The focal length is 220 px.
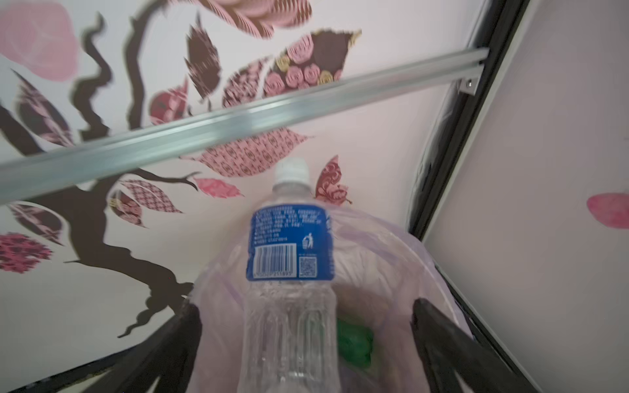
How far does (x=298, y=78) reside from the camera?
0.29 metres

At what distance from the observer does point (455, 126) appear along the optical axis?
400mm

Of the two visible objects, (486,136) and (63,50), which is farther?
(486,136)

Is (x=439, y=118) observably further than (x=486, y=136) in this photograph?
Yes

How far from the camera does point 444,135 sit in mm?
423

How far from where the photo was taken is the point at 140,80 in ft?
0.77

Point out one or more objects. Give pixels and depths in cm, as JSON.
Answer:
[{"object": "bin", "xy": [426, 259], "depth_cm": 24.0}, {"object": "green bottle", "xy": [354, 344], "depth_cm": 40.6}]

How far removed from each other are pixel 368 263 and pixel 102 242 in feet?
1.35

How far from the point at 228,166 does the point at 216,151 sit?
30mm

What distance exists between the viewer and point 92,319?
42.7 cm

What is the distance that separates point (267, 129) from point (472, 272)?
1.737ft

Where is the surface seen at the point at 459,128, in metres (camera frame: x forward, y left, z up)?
(0.390, -0.274, 0.096)

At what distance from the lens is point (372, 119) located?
14.69 inches

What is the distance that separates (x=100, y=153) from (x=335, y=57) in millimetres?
291

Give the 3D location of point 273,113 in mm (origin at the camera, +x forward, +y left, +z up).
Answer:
(273, 40, 85)

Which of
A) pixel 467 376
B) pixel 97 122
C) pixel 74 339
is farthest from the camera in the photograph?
pixel 74 339

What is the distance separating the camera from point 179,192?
33.6 cm

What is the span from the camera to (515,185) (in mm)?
357
